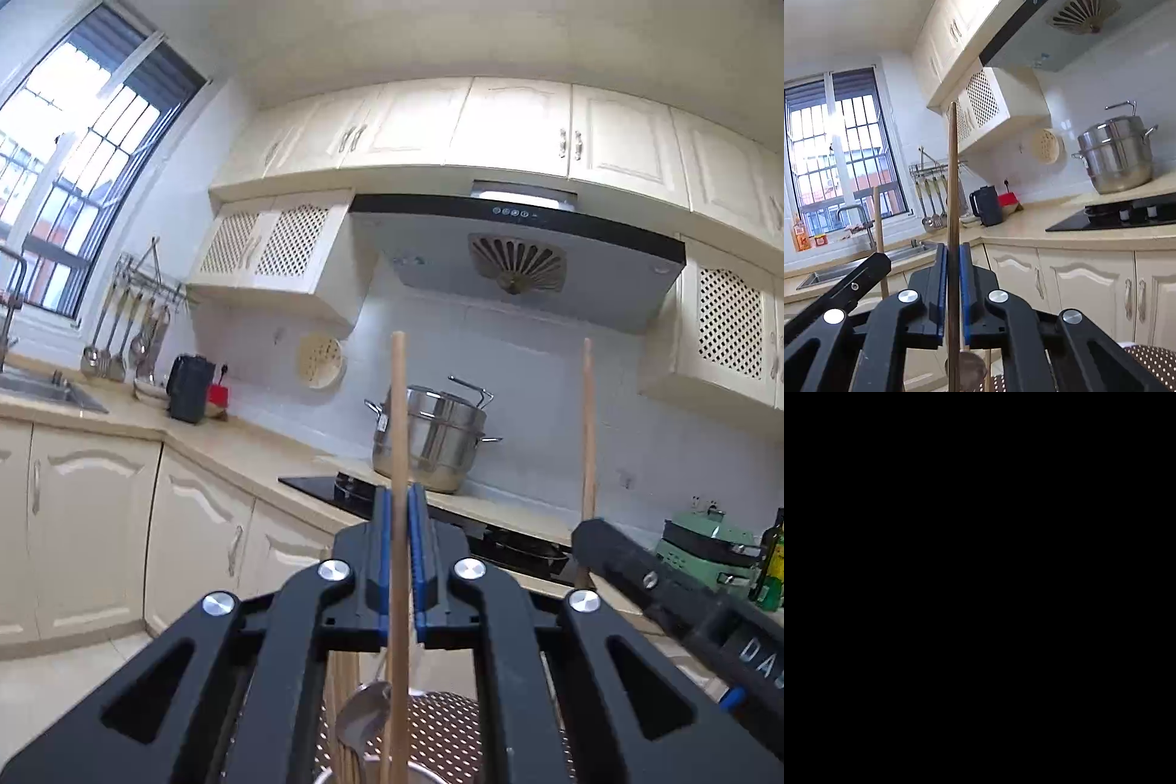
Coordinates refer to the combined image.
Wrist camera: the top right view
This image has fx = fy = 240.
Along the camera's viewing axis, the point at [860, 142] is 1.6 m out.
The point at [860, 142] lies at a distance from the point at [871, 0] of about 1.0 m.
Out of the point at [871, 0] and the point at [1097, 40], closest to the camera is the point at [1097, 40].
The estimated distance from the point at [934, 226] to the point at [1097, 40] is 1.5 m.
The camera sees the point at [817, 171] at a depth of 1.4 m.
